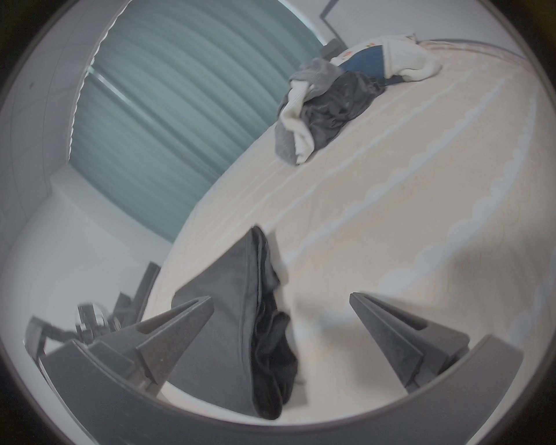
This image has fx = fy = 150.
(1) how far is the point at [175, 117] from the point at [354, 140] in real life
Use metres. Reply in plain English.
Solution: Straight line: 1.748 metres.
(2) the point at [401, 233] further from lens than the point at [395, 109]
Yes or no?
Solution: No
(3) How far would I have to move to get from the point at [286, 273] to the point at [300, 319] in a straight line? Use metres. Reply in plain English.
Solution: Estimated: 0.050 metres.
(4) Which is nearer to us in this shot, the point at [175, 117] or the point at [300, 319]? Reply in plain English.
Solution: The point at [300, 319] is nearer.
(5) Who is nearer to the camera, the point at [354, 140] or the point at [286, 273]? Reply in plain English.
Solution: The point at [286, 273] is closest.
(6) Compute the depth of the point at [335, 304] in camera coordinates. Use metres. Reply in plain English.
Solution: The depth is 0.100 metres.
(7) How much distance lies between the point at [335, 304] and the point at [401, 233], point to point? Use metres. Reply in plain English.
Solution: 0.073 metres or so.
